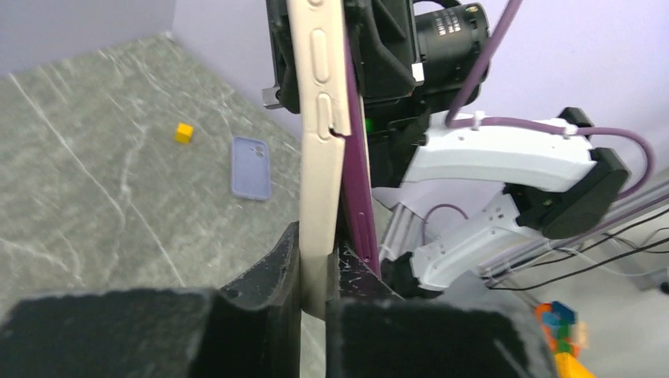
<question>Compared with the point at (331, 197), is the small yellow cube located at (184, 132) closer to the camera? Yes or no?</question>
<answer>No.</answer>
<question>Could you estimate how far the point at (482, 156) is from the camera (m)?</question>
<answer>About 0.314 m.</answer>
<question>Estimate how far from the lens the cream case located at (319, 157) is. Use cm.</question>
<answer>About 9.5 cm.</answer>
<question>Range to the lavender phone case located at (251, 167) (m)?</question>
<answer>About 0.696 m.</answer>
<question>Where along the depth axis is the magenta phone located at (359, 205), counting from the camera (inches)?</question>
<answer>About 4.6 in.</answer>
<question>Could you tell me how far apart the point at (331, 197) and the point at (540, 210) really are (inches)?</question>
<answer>About 14.2 in.</answer>
